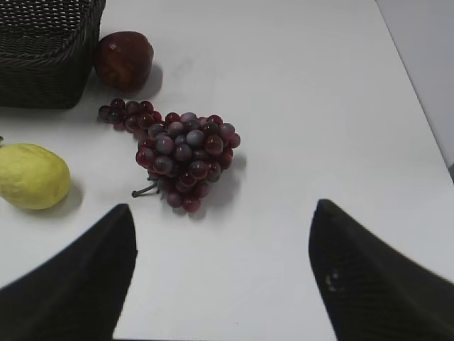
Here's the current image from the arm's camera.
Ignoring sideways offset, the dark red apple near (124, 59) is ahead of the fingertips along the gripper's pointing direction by 0.340m.
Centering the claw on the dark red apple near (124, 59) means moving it 0.116m left and 0.006m up.
